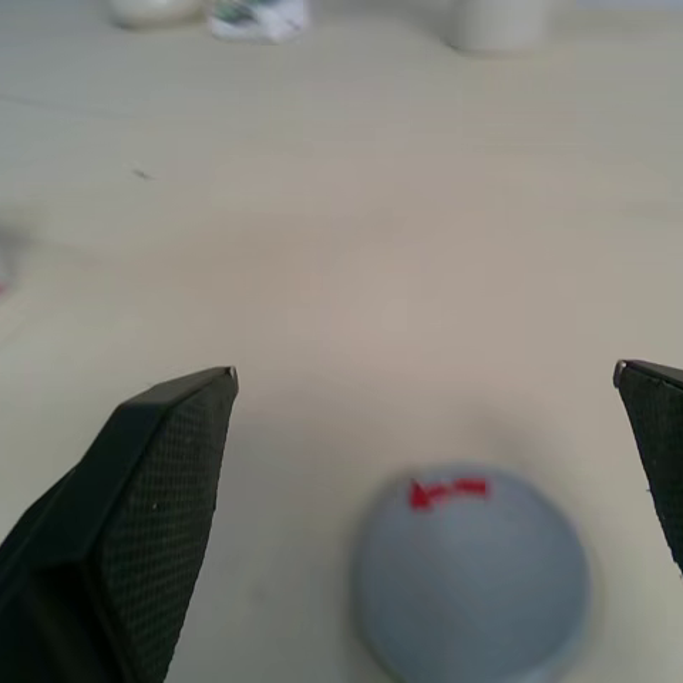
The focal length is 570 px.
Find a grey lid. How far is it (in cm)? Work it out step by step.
Pixel: (473, 578)
Endpoints: (350, 573), (589, 573)
Span in the image = 589 − 350 = 239 px
Real span ≈ 5.4 cm
Depth = focal length × real span ÷ span in the image = 570 × 5.4 ÷ 239 = 12.9 cm
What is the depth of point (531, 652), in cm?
11.4
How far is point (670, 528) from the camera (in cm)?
8.4
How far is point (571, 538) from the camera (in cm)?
13.1
